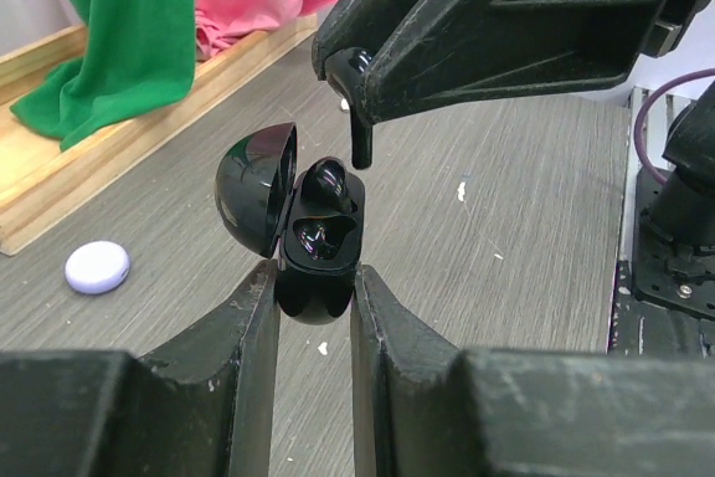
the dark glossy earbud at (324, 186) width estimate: 0.5 in.
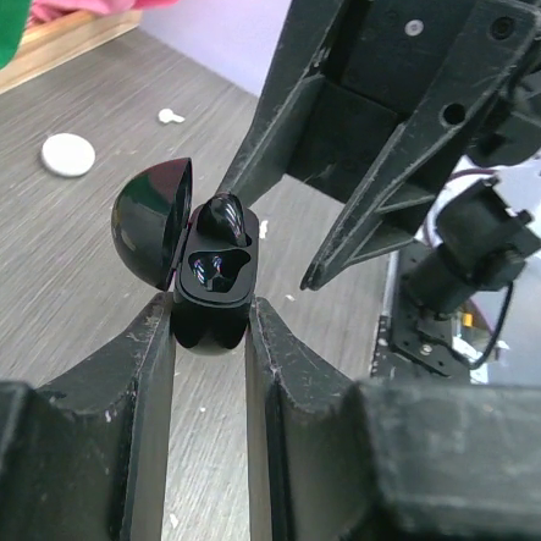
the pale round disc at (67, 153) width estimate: 2.0 in.
